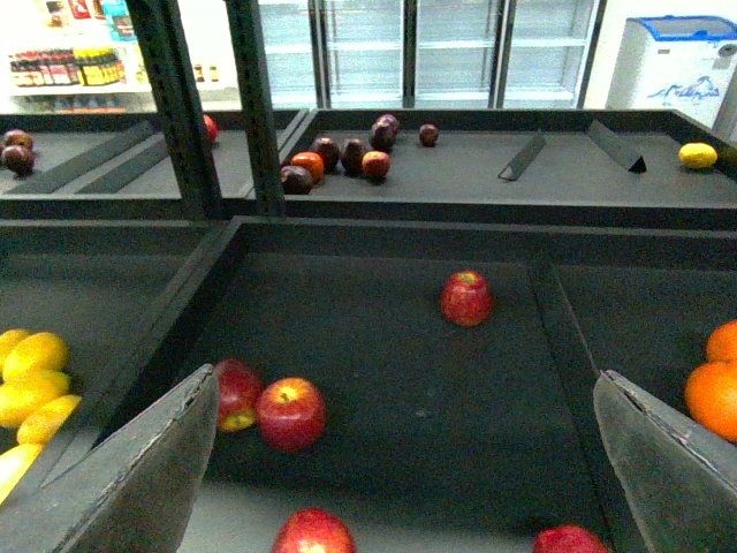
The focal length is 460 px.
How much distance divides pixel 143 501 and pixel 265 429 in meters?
0.47

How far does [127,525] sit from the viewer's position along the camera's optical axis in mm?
68

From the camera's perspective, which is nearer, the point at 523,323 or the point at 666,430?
the point at 666,430

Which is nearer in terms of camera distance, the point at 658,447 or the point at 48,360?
the point at 658,447

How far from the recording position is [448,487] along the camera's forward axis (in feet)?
1.66

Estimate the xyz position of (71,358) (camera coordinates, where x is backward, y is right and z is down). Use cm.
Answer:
(-70.7, -46.2, 11.9)

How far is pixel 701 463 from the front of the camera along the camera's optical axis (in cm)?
7.2

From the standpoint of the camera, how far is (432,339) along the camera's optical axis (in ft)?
2.35

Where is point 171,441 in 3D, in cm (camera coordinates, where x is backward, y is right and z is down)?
(-7.8, -3.4, 2.7)

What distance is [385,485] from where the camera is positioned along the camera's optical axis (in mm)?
507

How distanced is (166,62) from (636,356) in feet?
2.86

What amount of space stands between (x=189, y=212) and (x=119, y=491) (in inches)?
36.66

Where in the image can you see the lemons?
(35, 379)

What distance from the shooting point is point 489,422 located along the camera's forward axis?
57.9 centimetres

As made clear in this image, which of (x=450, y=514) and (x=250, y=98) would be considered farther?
(x=250, y=98)

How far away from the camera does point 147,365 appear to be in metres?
0.59

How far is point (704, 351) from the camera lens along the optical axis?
0.67 meters

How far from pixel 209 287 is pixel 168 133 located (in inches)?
12.11
